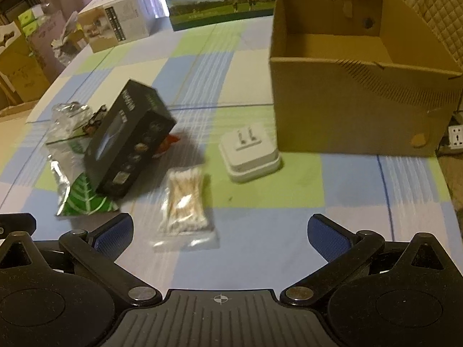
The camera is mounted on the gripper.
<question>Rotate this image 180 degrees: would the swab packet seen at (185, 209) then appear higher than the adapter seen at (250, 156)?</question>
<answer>yes</answer>
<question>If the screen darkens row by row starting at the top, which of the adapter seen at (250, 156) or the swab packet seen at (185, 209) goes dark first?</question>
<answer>the adapter</answer>
